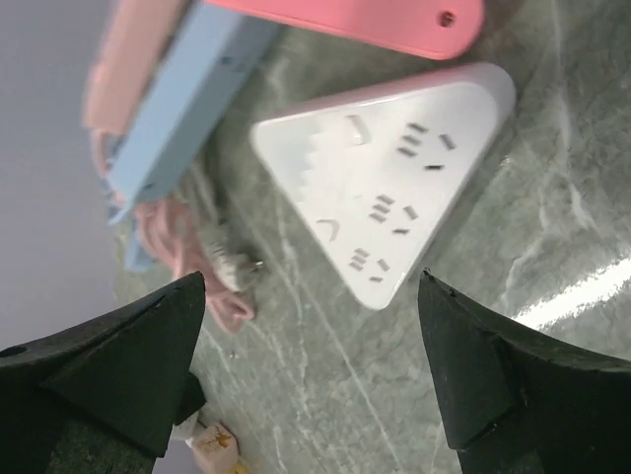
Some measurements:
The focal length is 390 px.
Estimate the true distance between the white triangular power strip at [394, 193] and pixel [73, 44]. Approximately 0.352 metres.
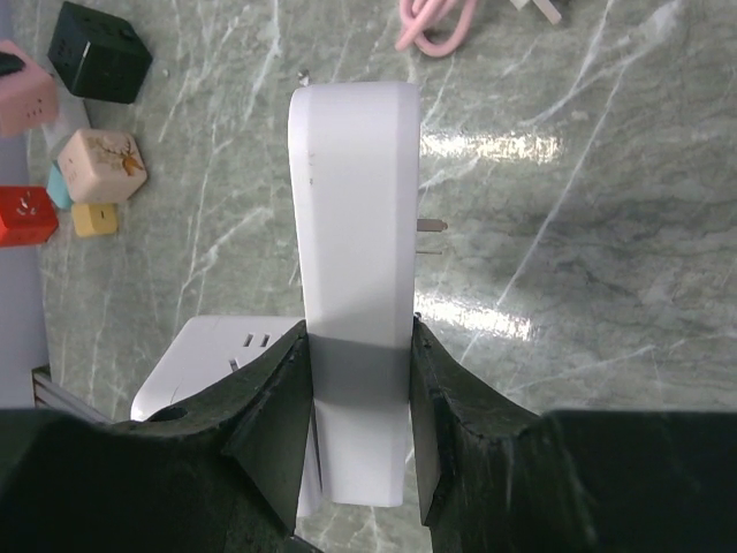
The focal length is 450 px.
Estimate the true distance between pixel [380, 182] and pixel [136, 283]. Approximately 0.499 metres.
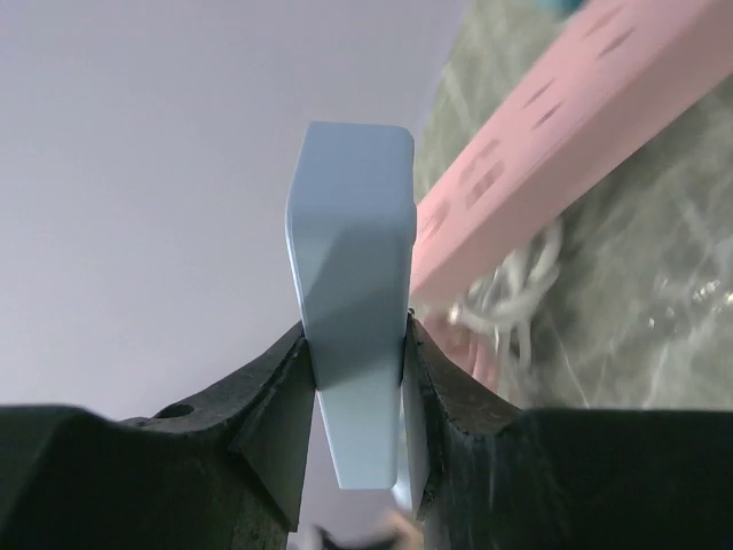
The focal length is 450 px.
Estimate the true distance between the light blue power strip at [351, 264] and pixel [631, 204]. Approximately 0.163 metres.
